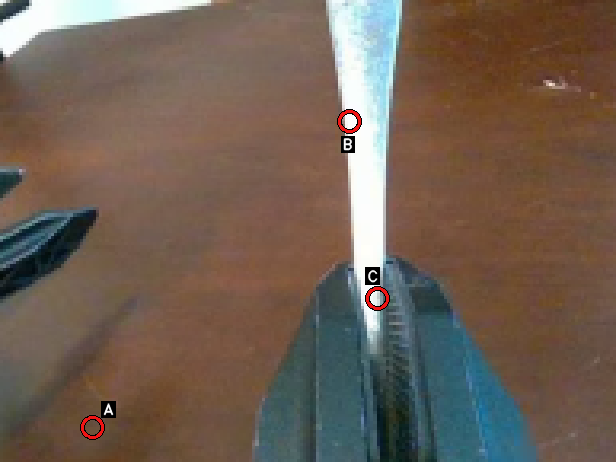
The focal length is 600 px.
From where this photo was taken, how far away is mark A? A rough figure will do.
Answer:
253 mm from the camera.
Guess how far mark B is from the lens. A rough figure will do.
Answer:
116 mm or so.
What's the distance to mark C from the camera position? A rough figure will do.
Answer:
Its depth is about 101 mm.
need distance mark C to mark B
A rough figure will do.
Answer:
I'd say 36 mm.
